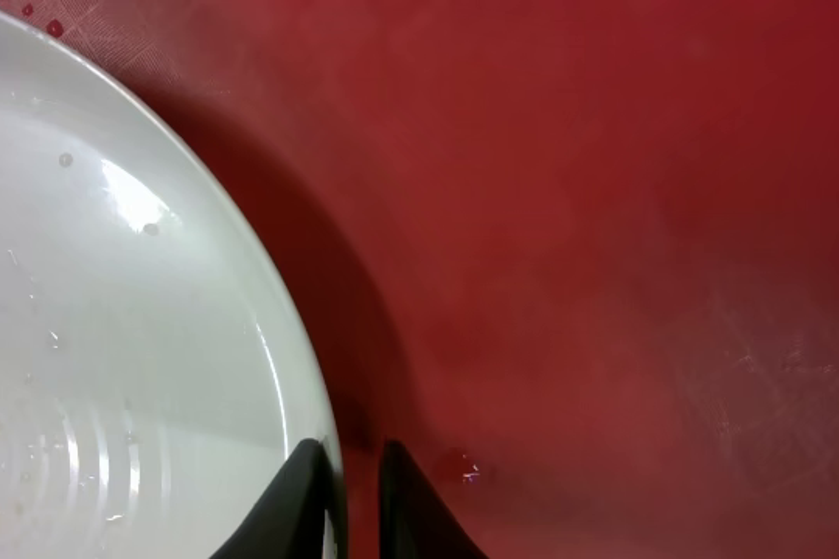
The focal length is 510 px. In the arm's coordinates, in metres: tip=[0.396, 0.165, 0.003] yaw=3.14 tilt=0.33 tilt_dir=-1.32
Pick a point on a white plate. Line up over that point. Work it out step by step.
White plate: at (92, 388)
Going straight down, the gripper lands at: (354, 439)
Offset right in the image ≈ -0.057 m
Offset up in the image ≈ 0.010 m
Image right, in the arm's axes = (cos(yaw), sin(yaw)) = (cos(3.14), sin(3.14)) = (-1.000, 0.002)
Image up, in the arm's axes = (-sin(yaw), cos(yaw)) = (-0.002, -1.000)
Move = offset right · image right + offset up · image up = -0.057 · (-1.000, 0.002) + 0.010 · (-0.002, -1.000) = (0.057, -0.010) m
Goal = tip + move = (0.396, 0.165) + (0.057, -0.010) = (0.453, 0.155) m
Length of the move = √(0.057² + (-0.010)²) = 0.058 m
Lined up before the move (within 0.02 m)? 0.058 ≥ 0.02, so no
